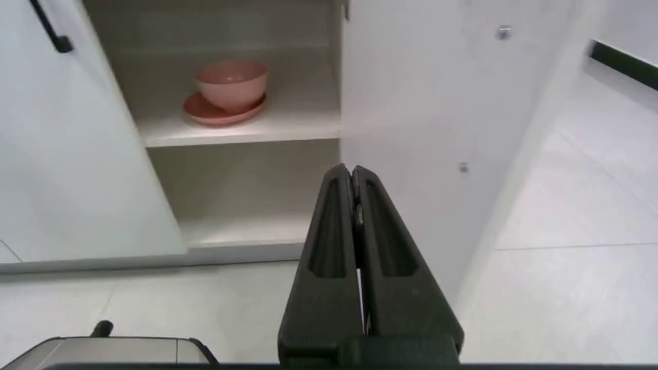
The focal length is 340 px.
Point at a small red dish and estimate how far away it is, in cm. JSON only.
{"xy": [207, 113], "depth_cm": 64.9}
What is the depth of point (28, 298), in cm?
82.0
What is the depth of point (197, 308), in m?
0.79
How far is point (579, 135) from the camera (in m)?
1.27
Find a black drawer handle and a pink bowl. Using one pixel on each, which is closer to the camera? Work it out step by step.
Black drawer handle: pixel (63, 44), depth ~ 46.6 cm
Pink bowl: pixel (243, 86), depth ~ 62.3 cm
Depths: 46.6 < 62.3
Closer: black drawer handle
